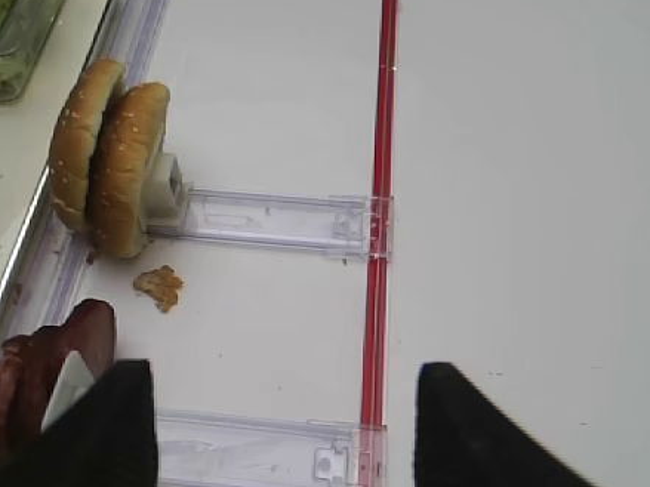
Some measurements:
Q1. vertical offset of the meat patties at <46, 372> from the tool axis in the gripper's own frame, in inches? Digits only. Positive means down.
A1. 3.7

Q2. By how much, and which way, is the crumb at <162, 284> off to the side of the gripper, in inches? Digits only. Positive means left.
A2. 2.5

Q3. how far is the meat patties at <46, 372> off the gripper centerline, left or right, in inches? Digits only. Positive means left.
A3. 3.8

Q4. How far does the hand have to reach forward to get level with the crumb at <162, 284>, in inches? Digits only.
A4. 9.5

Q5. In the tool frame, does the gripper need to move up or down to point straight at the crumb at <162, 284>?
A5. down

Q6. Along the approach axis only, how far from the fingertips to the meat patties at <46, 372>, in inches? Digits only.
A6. 6.0

